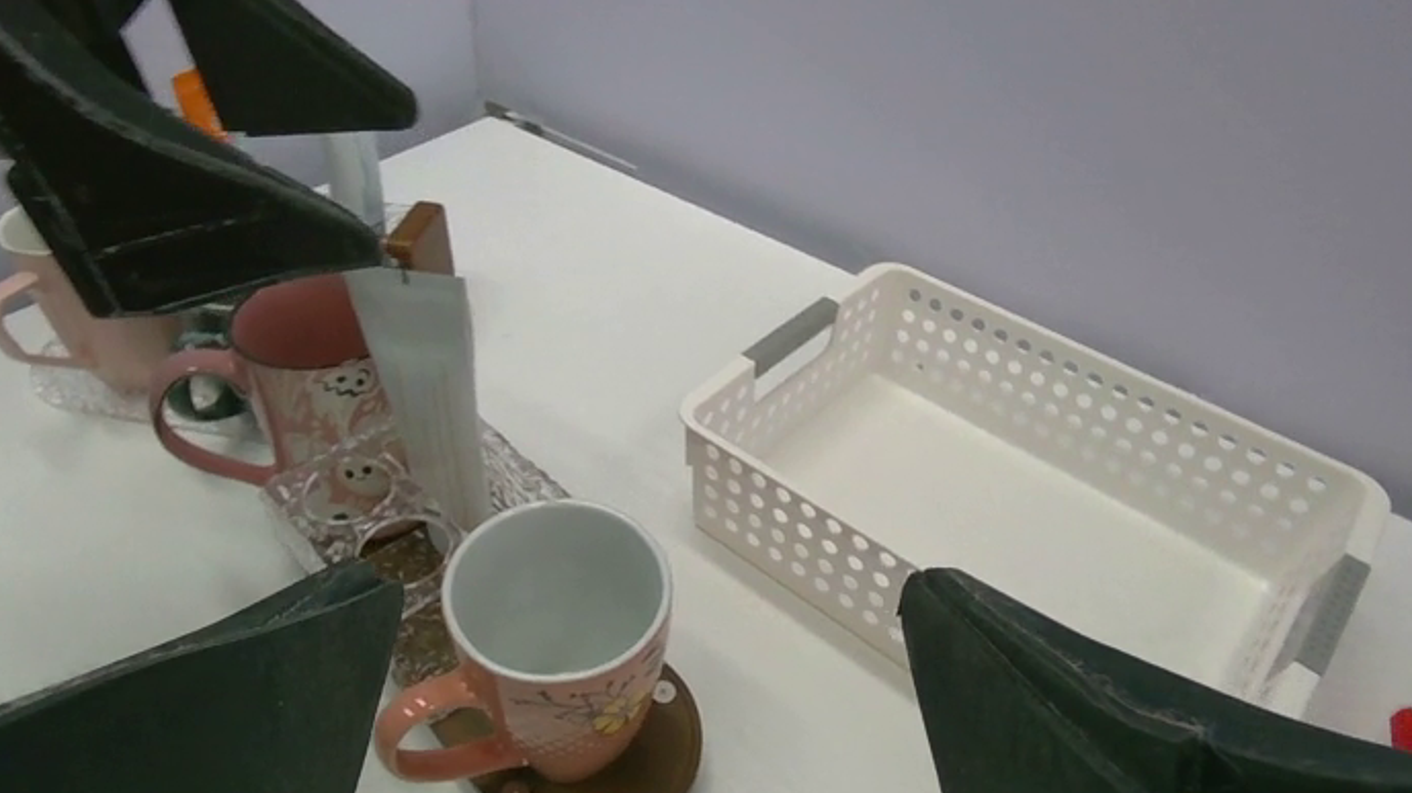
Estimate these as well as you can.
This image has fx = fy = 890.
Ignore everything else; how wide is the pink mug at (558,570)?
roughly 8.1 centimetres
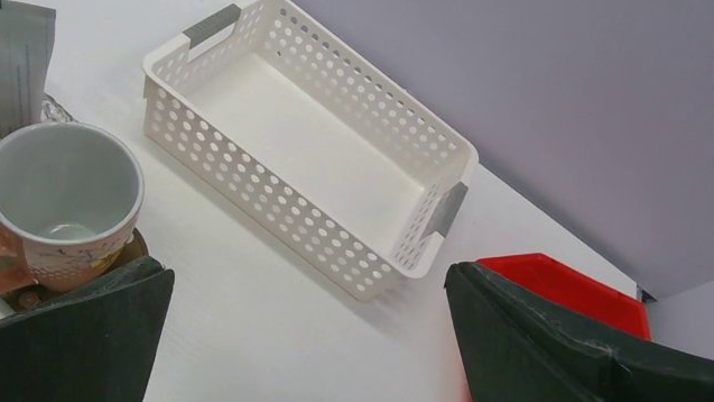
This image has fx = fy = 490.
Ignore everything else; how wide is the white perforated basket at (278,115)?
roughly 29.7 centimetres
